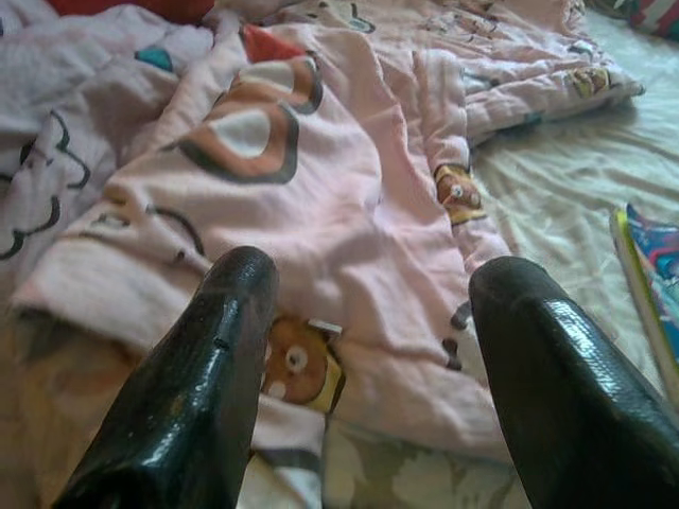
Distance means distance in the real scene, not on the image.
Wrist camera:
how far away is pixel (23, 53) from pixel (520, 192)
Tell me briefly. About 40.4 cm.
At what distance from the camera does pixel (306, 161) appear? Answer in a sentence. That's 27.6 cm.
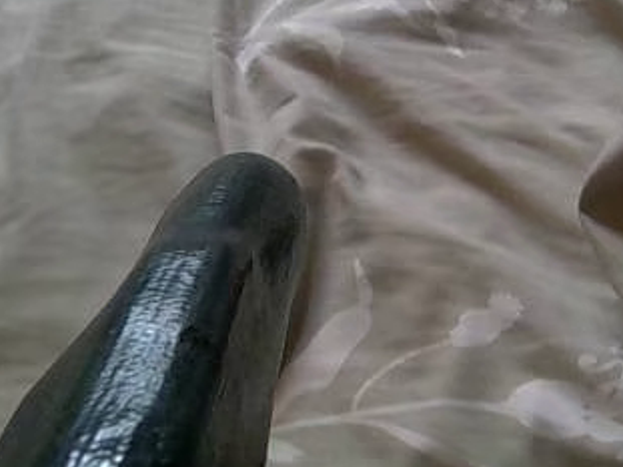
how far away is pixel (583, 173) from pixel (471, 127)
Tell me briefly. About 5.0 cm.
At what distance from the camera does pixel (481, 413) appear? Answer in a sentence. That's 25.9 cm.
